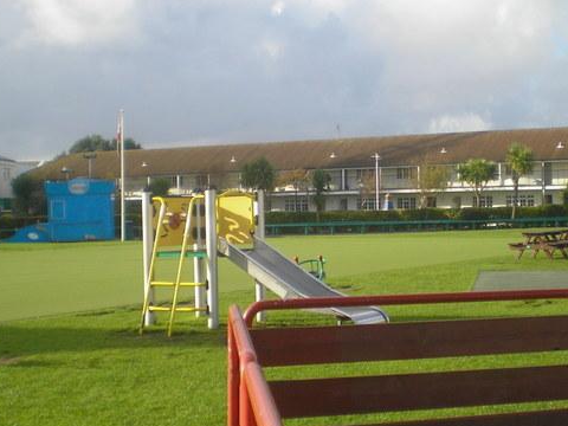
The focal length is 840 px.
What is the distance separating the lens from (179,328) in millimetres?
13019

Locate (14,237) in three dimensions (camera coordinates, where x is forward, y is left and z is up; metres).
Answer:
(57.18, 18.01, -1.62)

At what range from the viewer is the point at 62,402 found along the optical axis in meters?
8.10

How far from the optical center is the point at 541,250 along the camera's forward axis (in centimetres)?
2846

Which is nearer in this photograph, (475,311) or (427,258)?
(475,311)

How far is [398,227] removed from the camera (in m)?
65.9

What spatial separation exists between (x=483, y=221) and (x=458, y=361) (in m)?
55.8

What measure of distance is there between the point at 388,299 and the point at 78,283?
18.6 metres

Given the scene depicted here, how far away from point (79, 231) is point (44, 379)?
47534 millimetres

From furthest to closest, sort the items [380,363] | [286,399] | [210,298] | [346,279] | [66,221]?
[66,221] → [346,279] → [210,298] → [380,363] → [286,399]

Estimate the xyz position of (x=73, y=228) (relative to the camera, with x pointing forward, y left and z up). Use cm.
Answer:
(5547, 1367, -104)

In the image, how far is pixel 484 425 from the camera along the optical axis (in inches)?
190

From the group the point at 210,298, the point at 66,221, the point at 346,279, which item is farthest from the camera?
the point at 66,221

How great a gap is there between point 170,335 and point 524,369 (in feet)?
26.5

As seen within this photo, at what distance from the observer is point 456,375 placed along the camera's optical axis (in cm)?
480

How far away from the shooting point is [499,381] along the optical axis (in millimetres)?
4861

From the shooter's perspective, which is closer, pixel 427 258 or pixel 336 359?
pixel 336 359

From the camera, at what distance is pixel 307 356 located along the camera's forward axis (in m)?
4.59

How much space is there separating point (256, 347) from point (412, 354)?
896 mm

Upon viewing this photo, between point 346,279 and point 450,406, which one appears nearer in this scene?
point 450,406

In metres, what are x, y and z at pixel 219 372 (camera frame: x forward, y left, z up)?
(9.41, 0.71, -1.77)

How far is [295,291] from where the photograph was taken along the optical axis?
11.6 meters

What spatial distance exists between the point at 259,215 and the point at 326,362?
1027 cm
